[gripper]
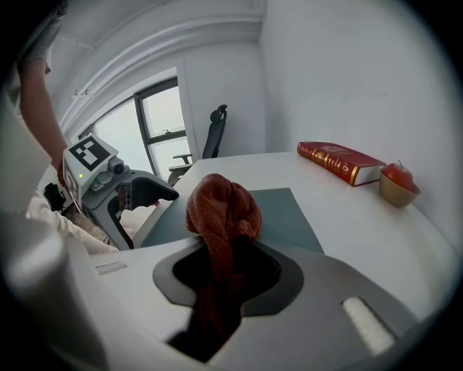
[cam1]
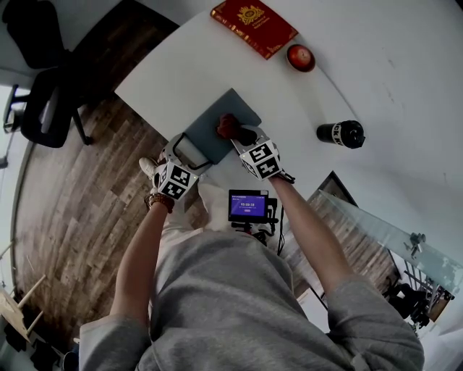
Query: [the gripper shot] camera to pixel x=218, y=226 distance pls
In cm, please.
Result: Approximately 8.1 centimeters.
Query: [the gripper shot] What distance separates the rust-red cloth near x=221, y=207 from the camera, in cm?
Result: Approximately 9.3 centimeters.
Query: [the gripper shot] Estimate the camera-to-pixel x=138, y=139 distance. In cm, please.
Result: Approximately 157.1 centimeters.
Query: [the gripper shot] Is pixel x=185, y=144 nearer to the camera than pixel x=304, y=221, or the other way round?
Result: Pixel x=304, y=221.
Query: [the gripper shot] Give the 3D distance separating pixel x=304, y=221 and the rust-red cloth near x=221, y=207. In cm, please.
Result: Approximately 10.7 centimeters.
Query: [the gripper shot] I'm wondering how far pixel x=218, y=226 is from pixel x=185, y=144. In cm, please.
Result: Approximately 186.2 centimeters.
